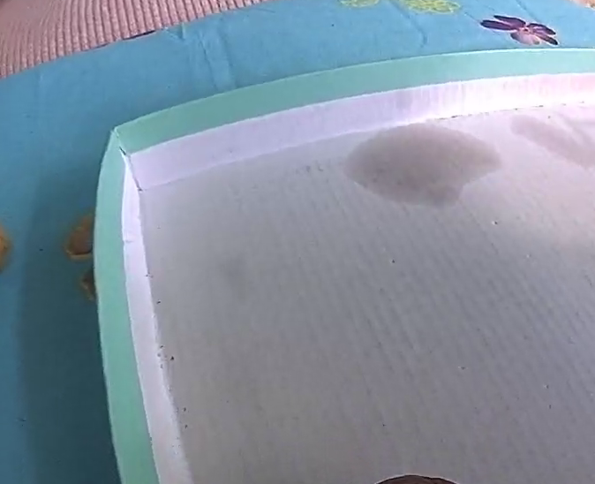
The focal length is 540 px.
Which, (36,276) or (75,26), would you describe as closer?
(36,276)

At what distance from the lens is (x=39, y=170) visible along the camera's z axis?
24.2 cm

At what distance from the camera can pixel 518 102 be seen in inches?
9.02

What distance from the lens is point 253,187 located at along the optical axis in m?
0.202

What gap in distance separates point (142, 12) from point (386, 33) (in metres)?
0.206

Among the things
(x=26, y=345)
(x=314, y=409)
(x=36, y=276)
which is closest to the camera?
(x=314, y=409)

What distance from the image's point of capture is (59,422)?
0.483ft

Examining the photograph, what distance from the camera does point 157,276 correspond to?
0.579 feet

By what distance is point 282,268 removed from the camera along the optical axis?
6.82 inches

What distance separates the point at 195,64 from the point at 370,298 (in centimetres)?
19.3

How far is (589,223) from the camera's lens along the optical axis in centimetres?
17.8

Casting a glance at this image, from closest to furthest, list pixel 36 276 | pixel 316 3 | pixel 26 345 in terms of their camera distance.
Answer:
1. pixel 26 345
2. pixel 36 276
3. pixel 316 3

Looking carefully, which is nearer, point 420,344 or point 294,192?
point 420,344

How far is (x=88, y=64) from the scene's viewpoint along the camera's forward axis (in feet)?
1.036

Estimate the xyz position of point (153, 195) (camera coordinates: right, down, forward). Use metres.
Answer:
(-0.055, -0.020, 0.205)

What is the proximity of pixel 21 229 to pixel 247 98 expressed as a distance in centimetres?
10.9

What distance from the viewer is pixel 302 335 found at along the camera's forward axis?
6.09 inches

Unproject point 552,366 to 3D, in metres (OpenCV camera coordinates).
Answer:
(0.073, 0.033, 0.140)

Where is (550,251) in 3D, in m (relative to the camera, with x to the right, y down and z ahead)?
(0.084, 0.000, 0.170)

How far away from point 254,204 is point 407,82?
8.0 centimetres

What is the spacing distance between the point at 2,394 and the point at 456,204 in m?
0.169

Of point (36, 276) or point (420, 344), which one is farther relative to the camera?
point (36, 276)

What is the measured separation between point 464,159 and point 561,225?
0.155 ft
